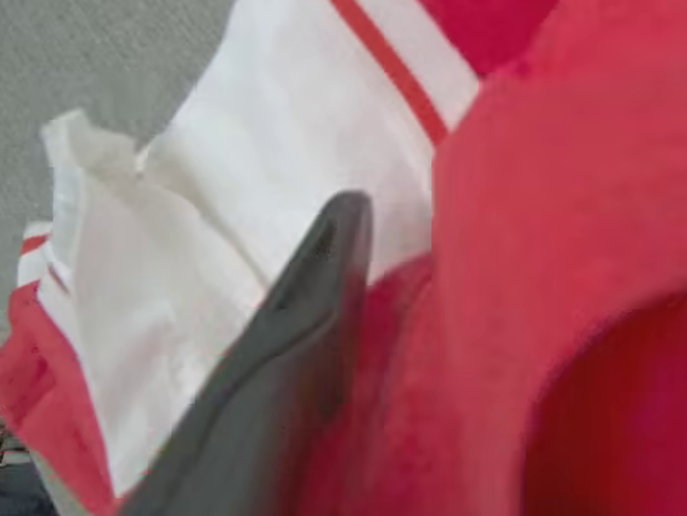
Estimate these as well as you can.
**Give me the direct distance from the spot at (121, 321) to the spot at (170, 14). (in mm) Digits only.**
72

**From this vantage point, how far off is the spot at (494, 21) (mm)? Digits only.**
101

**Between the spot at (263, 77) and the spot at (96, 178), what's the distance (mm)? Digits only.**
36

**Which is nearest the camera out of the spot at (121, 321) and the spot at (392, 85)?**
spot at (392, 85)

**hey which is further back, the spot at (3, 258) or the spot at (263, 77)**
spot at (3, 258)

